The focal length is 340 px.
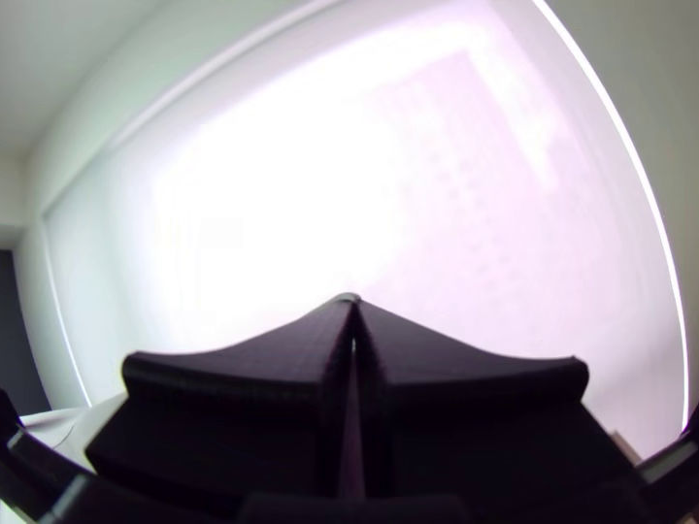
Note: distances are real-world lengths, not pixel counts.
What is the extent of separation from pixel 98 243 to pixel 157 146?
368 mm

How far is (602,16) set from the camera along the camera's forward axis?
0.421 meters

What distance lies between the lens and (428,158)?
0.603 meters

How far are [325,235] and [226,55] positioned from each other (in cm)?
49.1

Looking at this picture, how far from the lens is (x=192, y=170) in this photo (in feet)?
2.329

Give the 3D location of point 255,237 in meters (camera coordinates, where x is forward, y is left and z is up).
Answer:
(0.691, 0.199, 0.050)

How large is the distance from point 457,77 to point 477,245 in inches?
13.52

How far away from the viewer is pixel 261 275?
69.7 cm

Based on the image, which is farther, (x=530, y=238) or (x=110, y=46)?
(x=110, y=46)

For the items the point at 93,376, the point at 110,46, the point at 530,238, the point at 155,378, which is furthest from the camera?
the point at 93,376

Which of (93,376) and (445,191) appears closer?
(445,191)

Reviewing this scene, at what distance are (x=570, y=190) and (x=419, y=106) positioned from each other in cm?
35.2

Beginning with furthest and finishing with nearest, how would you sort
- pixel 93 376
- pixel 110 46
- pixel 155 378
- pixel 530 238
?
pixel 93 376 > pixel 110 46 > pixel 530 238 > pixel 155 378

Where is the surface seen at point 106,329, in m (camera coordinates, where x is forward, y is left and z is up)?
(0.816, 0.745, -0.234)

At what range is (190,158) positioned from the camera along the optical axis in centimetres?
70.8

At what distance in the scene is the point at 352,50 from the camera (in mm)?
607

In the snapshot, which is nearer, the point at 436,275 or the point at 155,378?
the point at 155,378

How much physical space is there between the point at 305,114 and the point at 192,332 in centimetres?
57.7

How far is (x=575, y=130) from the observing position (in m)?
0.535

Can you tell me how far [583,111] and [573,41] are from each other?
156mm

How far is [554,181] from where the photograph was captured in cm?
55.6

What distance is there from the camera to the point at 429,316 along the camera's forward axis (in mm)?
629

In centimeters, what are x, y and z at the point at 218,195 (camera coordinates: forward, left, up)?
(70.0, 29.4, 14.4)
